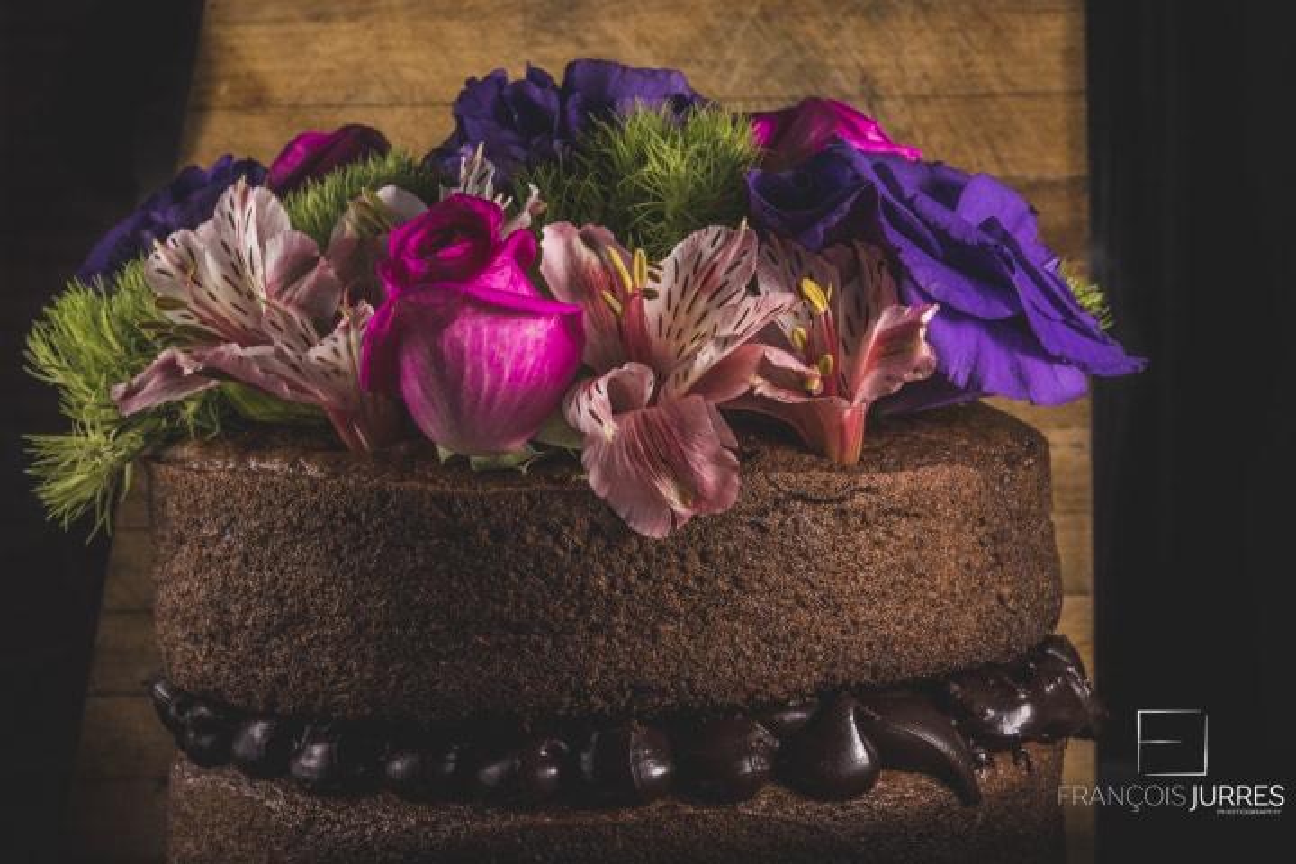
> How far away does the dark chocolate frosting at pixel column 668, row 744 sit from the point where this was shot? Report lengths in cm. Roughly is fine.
38
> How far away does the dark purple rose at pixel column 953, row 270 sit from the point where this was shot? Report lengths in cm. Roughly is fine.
39
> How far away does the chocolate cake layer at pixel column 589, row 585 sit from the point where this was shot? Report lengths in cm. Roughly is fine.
38
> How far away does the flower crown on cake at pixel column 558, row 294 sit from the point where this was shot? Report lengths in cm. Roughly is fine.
38
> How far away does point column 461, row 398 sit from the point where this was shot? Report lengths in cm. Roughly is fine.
37
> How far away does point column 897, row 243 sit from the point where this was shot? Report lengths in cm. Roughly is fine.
39
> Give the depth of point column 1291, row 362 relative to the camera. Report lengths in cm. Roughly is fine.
55
